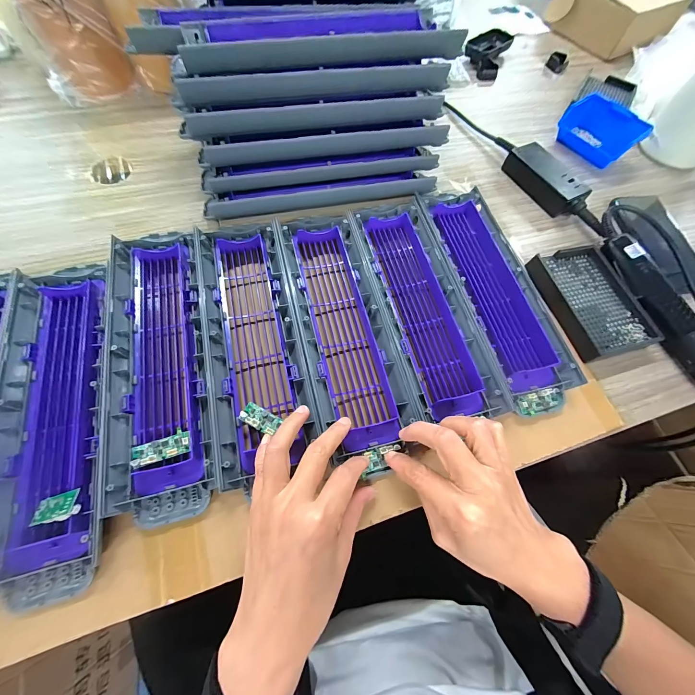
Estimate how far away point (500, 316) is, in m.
0.329
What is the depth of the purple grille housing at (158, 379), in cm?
28.7
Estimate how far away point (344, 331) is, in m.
0.298
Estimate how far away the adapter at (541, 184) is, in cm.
42.7
